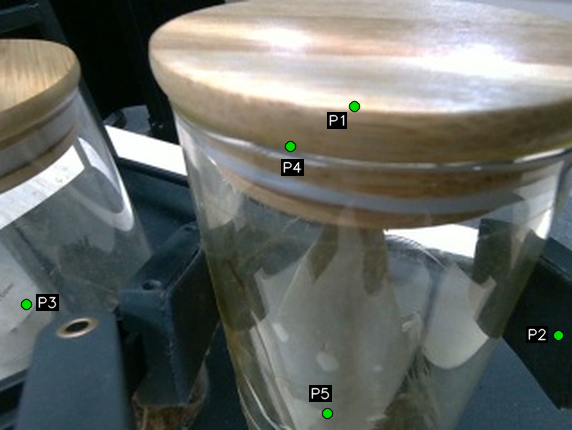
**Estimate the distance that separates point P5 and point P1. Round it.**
2 inches

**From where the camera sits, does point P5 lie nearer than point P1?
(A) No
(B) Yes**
(A)

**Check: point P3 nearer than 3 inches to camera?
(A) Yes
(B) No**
(B)

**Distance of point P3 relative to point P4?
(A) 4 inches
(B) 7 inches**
(A)

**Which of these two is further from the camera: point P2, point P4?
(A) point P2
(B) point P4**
(A)

